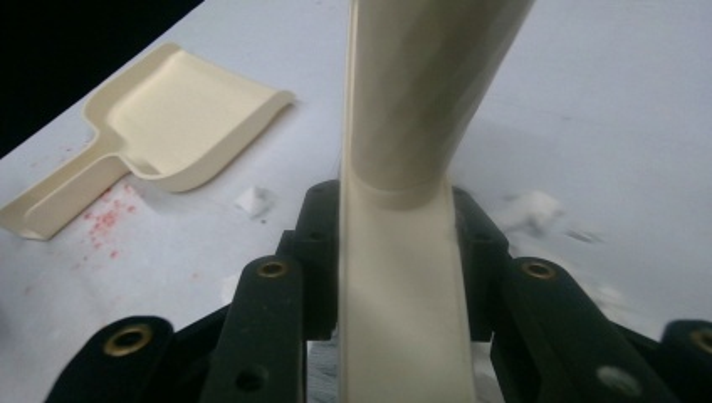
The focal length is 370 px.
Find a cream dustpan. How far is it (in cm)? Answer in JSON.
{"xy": [177, 113], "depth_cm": 28.0}
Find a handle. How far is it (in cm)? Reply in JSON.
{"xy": [46, 207], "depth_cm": 22.6}
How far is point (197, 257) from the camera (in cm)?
19.2
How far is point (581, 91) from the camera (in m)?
0.185
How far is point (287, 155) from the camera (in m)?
0.218
